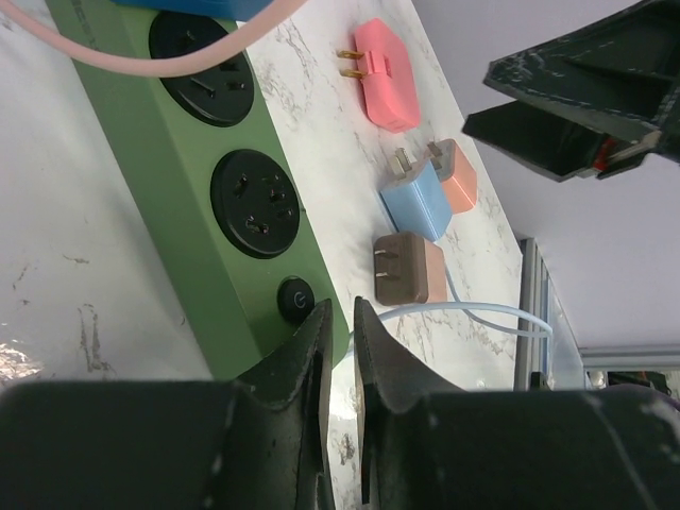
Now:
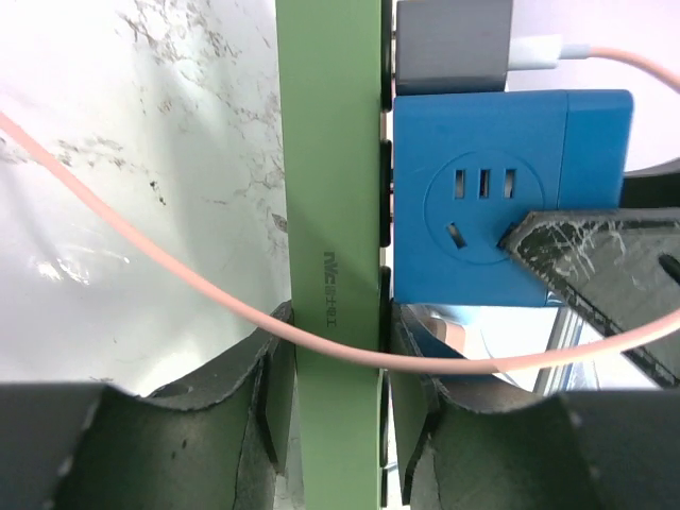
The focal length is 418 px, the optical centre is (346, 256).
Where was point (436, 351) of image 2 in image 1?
on the gripper
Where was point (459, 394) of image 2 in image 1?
on the gripper
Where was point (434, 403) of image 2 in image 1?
on the gripper
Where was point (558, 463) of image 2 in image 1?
on the gripper
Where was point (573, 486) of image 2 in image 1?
on the gripper
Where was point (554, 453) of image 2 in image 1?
on the gripper
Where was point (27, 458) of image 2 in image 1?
on the gripper
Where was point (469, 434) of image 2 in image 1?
on the gripper
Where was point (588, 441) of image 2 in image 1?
on the gripper
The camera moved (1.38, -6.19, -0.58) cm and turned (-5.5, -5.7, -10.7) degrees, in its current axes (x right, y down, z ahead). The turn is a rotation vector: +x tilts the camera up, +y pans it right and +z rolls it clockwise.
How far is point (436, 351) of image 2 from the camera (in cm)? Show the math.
Match in image 1: it moves with the camera, so can't triangulate
Estimated depth: about 9.7 cm
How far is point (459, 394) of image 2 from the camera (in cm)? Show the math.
Match in image 1: it moves with the camera, so can't triangulate
Estimated depth: about 7.0 cm
